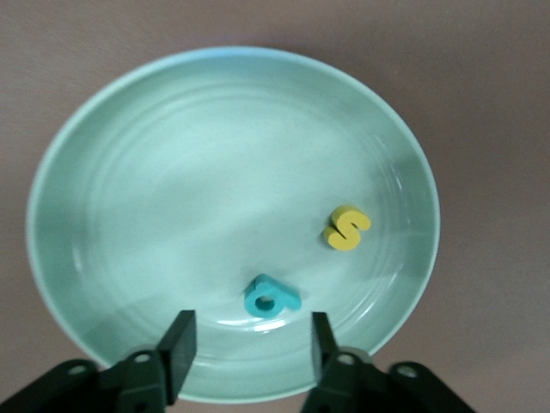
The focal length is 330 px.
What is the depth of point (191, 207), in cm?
17.3
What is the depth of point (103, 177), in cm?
15.9
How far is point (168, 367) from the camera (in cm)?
11.9
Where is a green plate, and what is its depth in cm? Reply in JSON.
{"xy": [163, 181], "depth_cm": 16.6}
